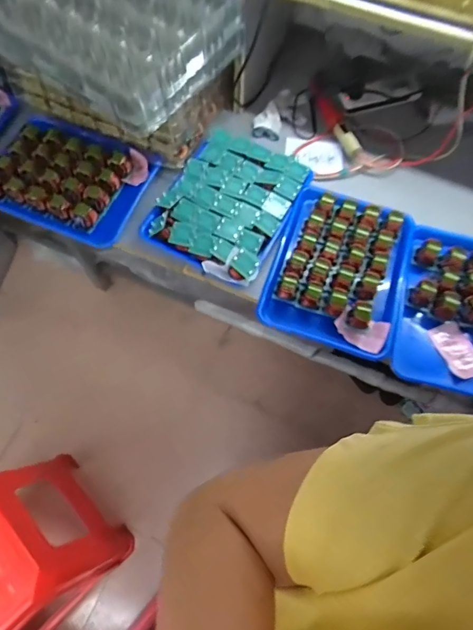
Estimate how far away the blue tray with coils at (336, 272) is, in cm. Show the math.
Opposite edges: (360, 201), (319, 343)
Physical span ≈ 29.1 cm
Apparent span = sqrt((360 - 319)^2 + (343 - 201)^2) = 148 px
Focal length ≈ 390 px
Depth = focal length * physical span / apparent span = 390 * 29.1 / 148 = 76.7 cm
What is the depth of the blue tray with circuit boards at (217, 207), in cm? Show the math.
Opposite edges: (269, 149), (203, 270)
Physical span ≈ 28.3 cm
Apparent span = sqrt((269 - 203)^2 + (270 - 149)^2) = 138 px
Depth = focal length * physical span / apparent span = 390 * 28.3 / 138 = 80.0 cm
